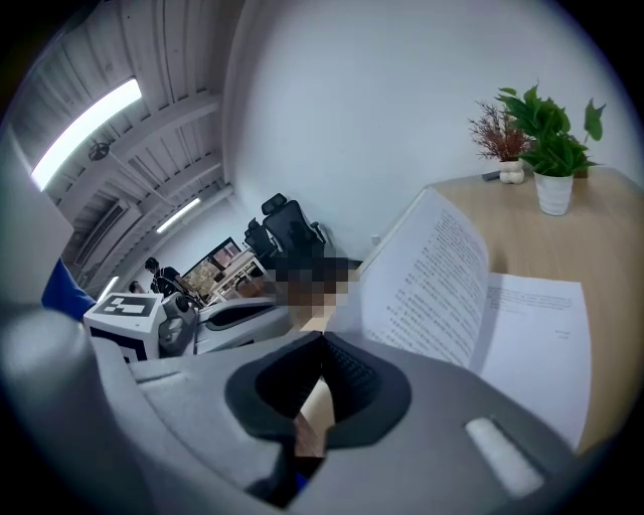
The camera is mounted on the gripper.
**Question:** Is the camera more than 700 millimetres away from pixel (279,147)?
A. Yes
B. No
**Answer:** A

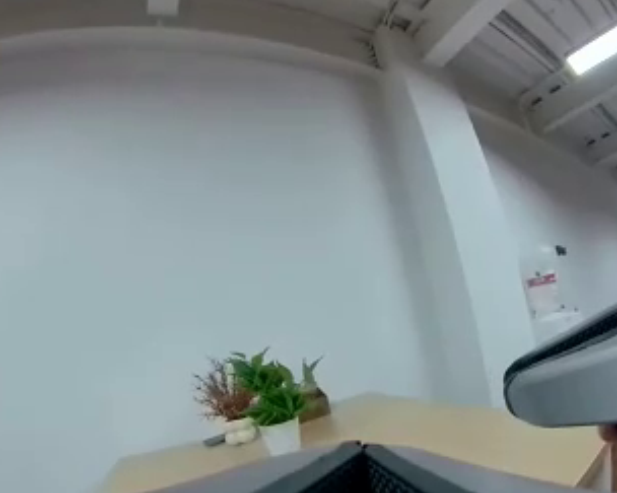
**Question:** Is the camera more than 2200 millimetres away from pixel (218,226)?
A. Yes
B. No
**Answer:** B

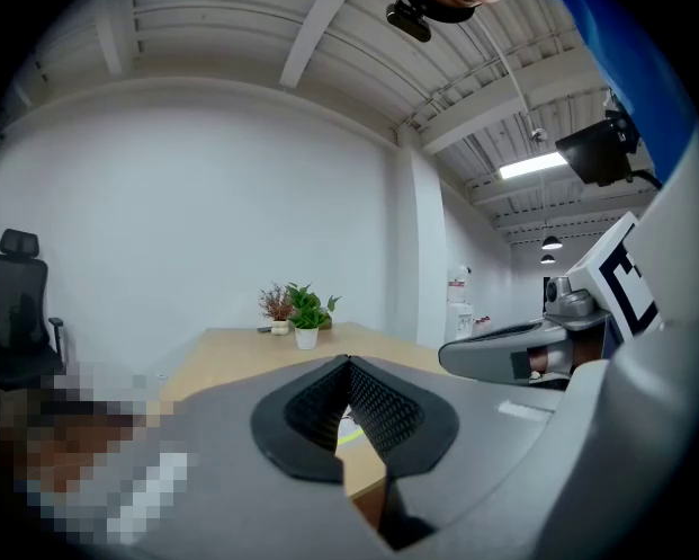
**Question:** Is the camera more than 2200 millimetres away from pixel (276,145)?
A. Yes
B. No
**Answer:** B

